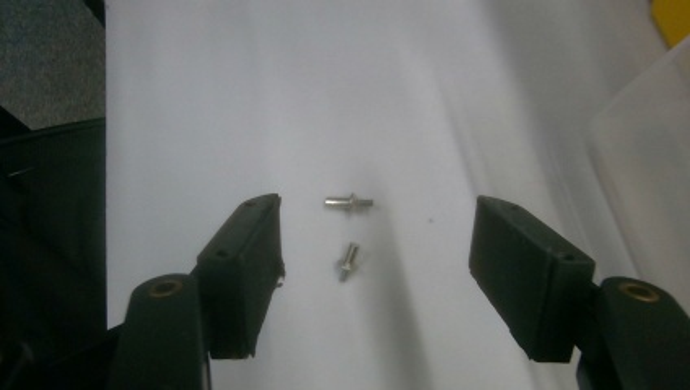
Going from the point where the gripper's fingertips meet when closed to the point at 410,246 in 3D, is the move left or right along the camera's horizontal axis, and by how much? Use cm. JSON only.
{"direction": "right", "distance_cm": 2.1}

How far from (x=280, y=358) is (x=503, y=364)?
91 mm

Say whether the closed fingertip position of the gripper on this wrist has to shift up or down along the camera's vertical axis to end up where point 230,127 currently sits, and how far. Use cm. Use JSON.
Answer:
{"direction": "up", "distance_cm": 4.0}

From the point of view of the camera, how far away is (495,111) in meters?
0.177

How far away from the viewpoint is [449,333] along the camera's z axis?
147mm

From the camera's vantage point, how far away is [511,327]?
0.080 metres

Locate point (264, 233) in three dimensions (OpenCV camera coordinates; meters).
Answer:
(-0.019, 0.009, 0.084)

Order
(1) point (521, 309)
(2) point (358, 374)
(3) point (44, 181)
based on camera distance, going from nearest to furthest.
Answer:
(1) point (521, 309), (2) point (358, 374), (3) point (44, 181)

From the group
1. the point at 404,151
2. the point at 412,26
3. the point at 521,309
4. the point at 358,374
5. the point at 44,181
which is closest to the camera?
the point at 521,309

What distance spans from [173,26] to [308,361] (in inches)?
7.21

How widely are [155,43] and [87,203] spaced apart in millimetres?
122

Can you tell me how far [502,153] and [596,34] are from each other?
0.303 feet

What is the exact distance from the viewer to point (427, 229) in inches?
6.27

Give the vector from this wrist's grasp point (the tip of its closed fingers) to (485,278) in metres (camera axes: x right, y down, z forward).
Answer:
(0.028, 0.015, -0.020)

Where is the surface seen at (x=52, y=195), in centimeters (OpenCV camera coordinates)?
(-19.7, 0.1, 23.7)

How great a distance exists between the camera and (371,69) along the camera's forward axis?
18.3 cm

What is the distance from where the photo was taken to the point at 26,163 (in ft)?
0.825

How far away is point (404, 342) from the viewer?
14.6 cm

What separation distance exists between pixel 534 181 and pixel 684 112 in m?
0.089

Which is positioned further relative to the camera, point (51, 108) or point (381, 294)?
point (51, 108)

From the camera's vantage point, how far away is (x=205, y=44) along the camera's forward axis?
0.614 feet

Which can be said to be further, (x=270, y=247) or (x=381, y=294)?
(x=381, y=294)

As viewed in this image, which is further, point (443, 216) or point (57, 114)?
point (57, 114)

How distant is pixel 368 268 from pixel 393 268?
1.1 centimetres

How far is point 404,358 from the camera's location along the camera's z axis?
0.144 metres

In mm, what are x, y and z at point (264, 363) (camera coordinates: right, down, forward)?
(-32, 69, 144)

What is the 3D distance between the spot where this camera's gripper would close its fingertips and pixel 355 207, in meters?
0.050
